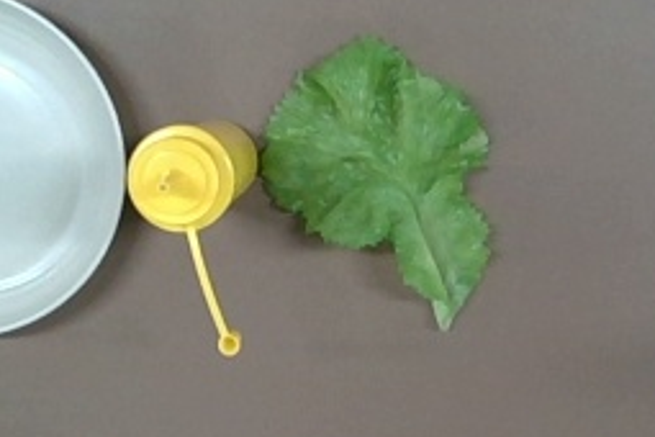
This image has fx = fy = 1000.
[request] Which horizontal direction in the frame leads the yellow squeeze bottle to the leaf?
[reply] Right.
[request] Does the width of the leaf exceed 80 mm? (Y/N)
[reply] Y.
